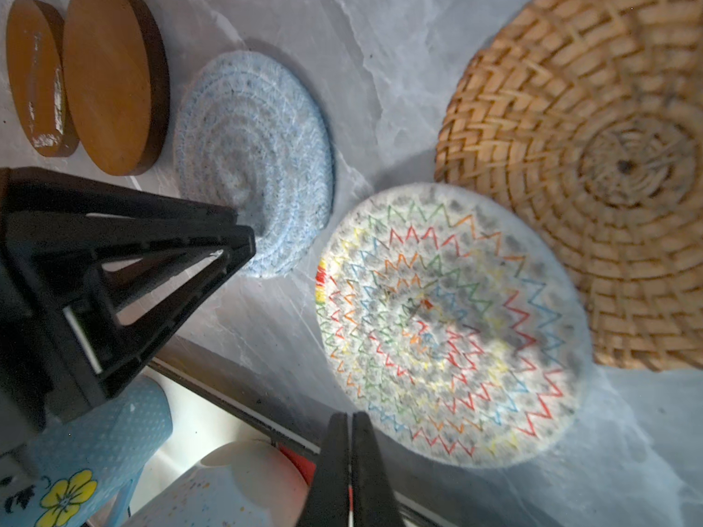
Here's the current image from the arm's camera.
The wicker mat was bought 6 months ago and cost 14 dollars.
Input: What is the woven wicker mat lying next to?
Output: It is next to the round white mat with colourful zigzag stitching.
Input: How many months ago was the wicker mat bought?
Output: 6 months
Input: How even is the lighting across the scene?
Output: The lighting is uneven, with brighter patches and soft shadows across the mats and surface.
Input: Estimate how far from the lens point (59, 117) is. Reply in plain English.
Output: Measured from the camera, point (59, 117) is 23.8 centimetres away.
Input: Of the tan coaster at (643, 174) and the cream coaster at (450, 318), is the latter farther from the camera?
Output: Yes
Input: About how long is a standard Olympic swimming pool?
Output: 50 metres
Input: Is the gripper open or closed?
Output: It is open.
